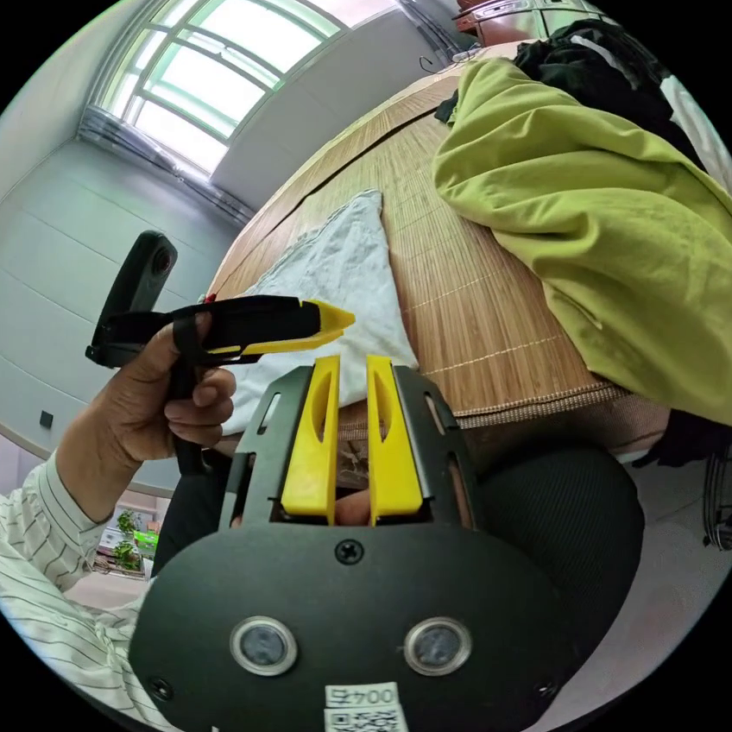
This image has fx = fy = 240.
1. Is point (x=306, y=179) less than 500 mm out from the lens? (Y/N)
N.
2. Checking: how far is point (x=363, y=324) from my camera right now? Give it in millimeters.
222 mm.
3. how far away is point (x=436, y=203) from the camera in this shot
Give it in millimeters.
254 mm.
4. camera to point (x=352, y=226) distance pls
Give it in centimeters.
32.6 cm.
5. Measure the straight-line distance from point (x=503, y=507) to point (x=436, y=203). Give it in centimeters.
31.7 cm.
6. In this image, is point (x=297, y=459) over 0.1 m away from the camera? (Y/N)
N.
